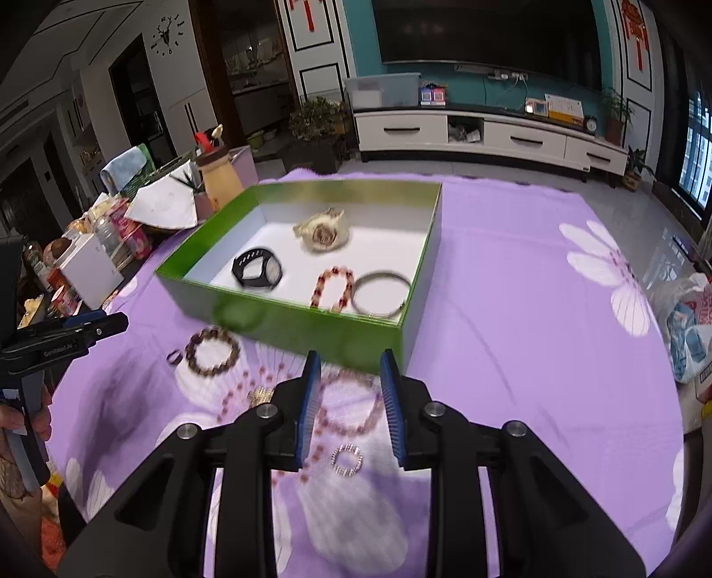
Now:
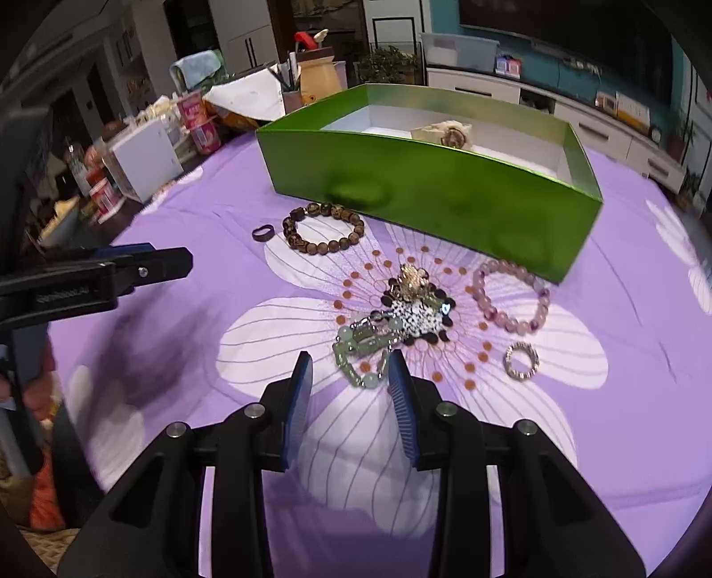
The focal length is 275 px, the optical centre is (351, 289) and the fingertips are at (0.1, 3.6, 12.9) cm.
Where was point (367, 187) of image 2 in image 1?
[240, 315]
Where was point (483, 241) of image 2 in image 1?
[331, 351]
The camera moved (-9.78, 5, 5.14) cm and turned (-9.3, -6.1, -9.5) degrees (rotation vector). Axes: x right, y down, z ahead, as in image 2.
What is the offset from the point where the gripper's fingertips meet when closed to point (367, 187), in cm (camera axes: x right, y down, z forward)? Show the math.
Same point in image 1: (240, 315)
Lens distortion: too large to triangulate
Depth ≈ 19.8 cm
Right of the camera ≈ 1.2 cm
Down from the camera ≈ -7.7 cm
Offset = (right, down, depth) - fingertips = (1.2, -7.7, 19.8) - (0.1, 3.6, 12.9) = (1.1, -11.3, 6.9) cm
Between the fingers? no
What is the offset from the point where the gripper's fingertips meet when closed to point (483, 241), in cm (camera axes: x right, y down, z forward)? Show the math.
Same point in image 1: (331, 351)
Lens distortion: too large to triangulate
Depth ≈ 17.3 cm
Right of the camera ≈ 9.1 cm
Down from the camera ≈ -3.3 cm
Offset = (right, down, depth) - fingertips = (9.1, -3.3, 17.3) - (0.1, 3.6, 12.9) = (9.0, -6.9, 4.4) cm
Between the fingers? no
